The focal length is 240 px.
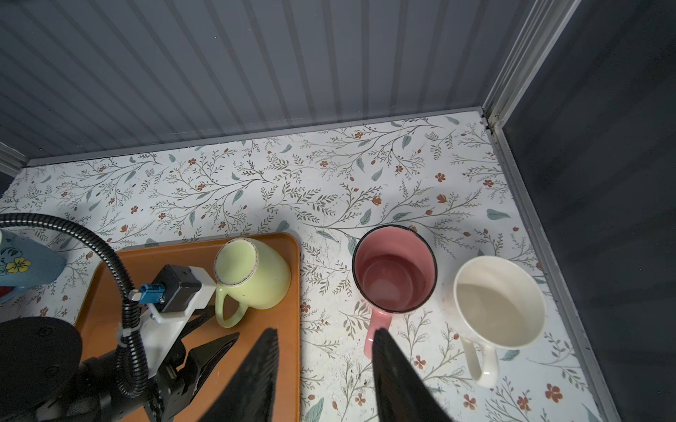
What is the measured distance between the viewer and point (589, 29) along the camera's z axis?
0.953ft

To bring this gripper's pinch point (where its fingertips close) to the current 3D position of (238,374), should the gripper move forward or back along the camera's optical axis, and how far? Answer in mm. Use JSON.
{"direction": "back", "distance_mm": 25}

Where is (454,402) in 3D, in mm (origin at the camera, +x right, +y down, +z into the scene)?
(151, 217, 282)

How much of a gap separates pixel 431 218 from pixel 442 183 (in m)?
0.068

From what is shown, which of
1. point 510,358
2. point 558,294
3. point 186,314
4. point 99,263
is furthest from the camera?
point 99,263

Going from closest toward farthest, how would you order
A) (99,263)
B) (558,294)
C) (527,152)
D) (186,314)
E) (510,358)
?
(186,314), (510,358), (558,294), (527,152), (99,263)

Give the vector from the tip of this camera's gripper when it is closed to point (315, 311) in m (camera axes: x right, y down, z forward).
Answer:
(-0.019, 0.093, 0.256)

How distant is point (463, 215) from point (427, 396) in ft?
1.214

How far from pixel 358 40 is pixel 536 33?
26.1 cm

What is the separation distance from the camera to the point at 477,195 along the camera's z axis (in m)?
0.388

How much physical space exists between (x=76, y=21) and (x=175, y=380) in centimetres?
50.5

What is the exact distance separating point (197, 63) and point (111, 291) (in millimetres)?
402

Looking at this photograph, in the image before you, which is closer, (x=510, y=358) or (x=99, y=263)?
(x=510, y=358)

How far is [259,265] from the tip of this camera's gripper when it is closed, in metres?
0.209

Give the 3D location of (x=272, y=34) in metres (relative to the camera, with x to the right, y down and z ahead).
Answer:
(-0.087, -0.254, 0.372)

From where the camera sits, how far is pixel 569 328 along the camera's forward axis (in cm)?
30.6

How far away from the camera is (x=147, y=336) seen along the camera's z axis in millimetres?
210

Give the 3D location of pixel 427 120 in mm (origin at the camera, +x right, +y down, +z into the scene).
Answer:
(201, -164, 474)

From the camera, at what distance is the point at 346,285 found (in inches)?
14.21

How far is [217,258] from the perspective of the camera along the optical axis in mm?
294

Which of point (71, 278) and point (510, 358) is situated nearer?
point (510, 358)

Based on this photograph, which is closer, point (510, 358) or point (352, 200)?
point (510, 358)

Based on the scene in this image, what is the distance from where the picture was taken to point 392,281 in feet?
1.132

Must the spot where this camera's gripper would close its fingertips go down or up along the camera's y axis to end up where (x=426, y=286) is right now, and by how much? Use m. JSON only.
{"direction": "down", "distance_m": 0.028}

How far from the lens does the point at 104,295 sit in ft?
1.356

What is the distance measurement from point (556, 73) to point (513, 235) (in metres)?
0.226

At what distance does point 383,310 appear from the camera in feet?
0.759
